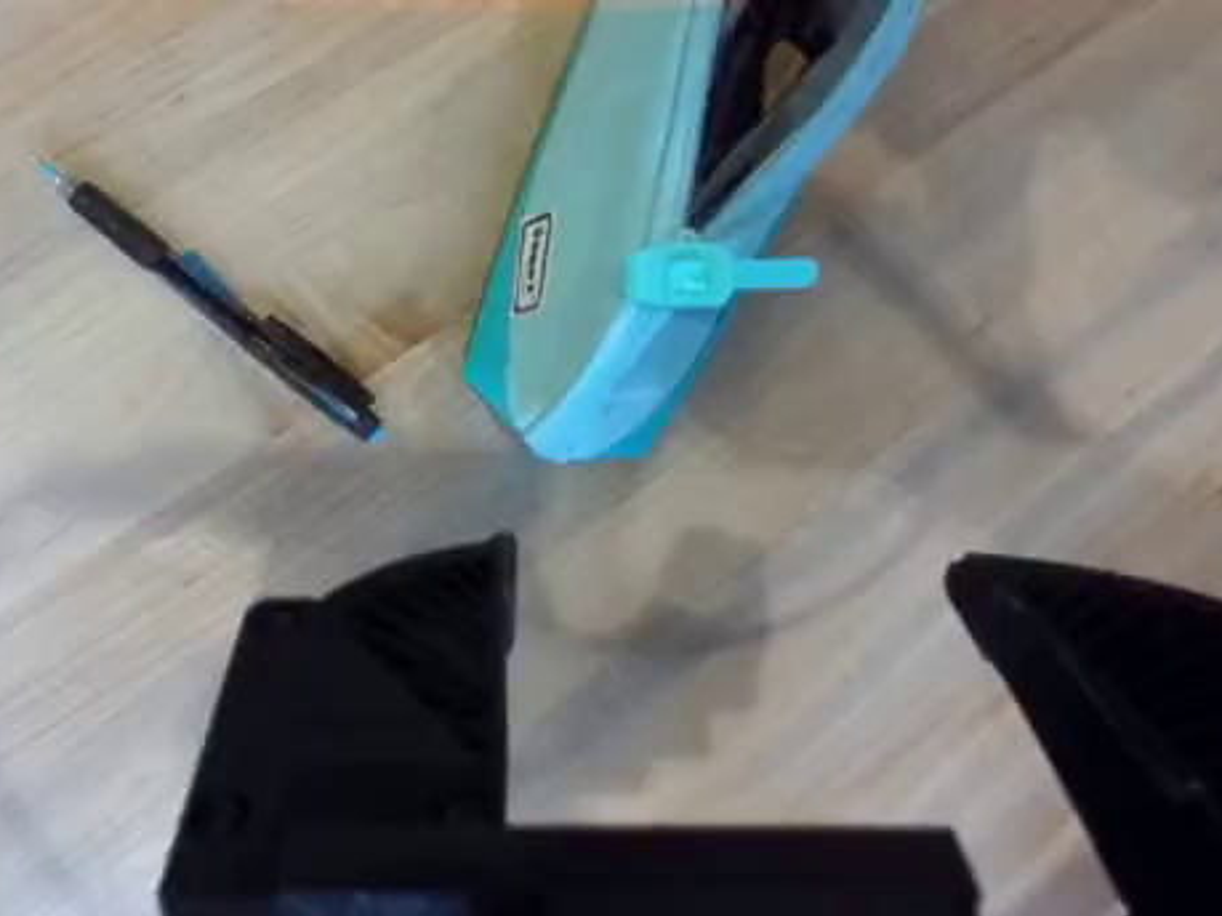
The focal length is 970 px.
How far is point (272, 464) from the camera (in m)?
0.343
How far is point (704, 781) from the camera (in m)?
0.370
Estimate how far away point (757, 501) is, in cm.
38.2
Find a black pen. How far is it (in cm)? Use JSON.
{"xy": [219, 302], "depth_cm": 33.6}
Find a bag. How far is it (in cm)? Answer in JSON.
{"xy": [664, 240], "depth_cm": 27.5}
